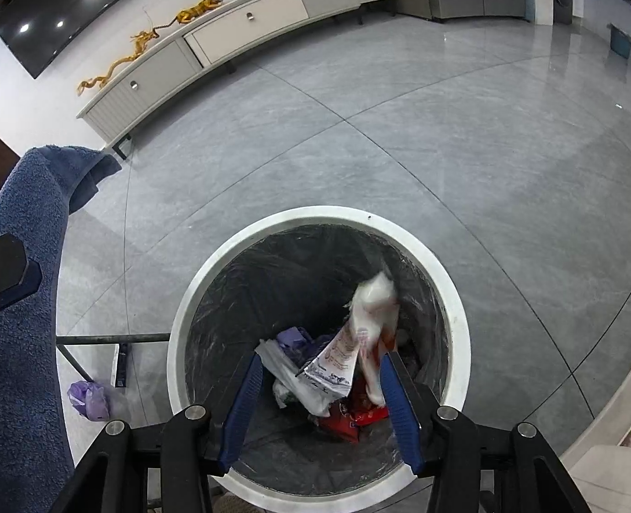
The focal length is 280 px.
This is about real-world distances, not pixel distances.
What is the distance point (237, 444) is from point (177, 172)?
3.241 feet

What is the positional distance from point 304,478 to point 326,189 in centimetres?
52.3

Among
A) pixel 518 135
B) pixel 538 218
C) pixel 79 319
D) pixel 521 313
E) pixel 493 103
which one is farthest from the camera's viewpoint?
pixel 79 319

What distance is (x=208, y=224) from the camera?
661 mm

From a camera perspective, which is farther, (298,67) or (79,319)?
(298,67)

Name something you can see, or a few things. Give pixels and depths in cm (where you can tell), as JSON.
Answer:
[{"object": "towel", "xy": [18, 341]}, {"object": "bin", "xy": [315, 216], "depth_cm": 23.0}, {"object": "red carton", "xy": [373, 305], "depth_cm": 25.2}, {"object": "milk carton", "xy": [338, 360], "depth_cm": 26.6}, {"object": "purple bag", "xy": [92, 398], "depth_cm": 45.5}]

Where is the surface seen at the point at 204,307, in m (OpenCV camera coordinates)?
(-0.099, 0.044, 0.235)

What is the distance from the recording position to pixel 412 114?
64.2 cm

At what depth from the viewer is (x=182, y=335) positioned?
0.215 m

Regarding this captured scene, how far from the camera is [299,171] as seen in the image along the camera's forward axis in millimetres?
644

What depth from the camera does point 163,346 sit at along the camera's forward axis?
530 mm

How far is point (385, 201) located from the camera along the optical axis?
1.725 ft

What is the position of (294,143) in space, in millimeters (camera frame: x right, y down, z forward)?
(-56, -302, 710)

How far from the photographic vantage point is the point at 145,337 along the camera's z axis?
487 millimetres

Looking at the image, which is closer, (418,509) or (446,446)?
(446,446)

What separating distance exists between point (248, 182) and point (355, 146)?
27.6 cm

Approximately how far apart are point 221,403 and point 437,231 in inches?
18.56

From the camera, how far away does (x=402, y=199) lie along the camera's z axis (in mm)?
518
